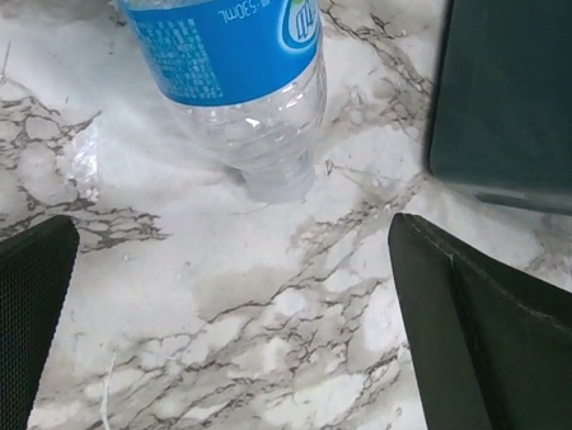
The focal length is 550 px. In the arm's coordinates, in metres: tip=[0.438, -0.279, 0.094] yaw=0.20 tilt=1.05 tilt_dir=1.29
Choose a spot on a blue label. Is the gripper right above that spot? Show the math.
Blue label: pixel (228, 47)
Going straight down, the gripper lands at: (102, 205)
Gap right in the image: about 0.007 m
Gap up in the image: about 0.051 m
Image right, in the arm's axes = (cos(yaw), sin(yaw)) = (cos(0.20), sin(0.20)) = (0.980, 0.199)
Image up, in the arm's axes = (-sin(yaw), cos(yaw)) = (-0.199, 0.980)
Move = gap right * image right + gap up * image up = 0.007 * (0.980, 0.199) + 0.051 * (-0.199, 0.980) = (-0.003, 0.051) m
Target = tip + move = (0.438, -0.279) + (-0.003, 0.051) = (0.435, -0.228) m
Length of the move = sqrt((-0.003)^2 + 0.051^2) = 0.051 m
Lined up (within 0.02 m)? 0.051 >= 0.02, so no
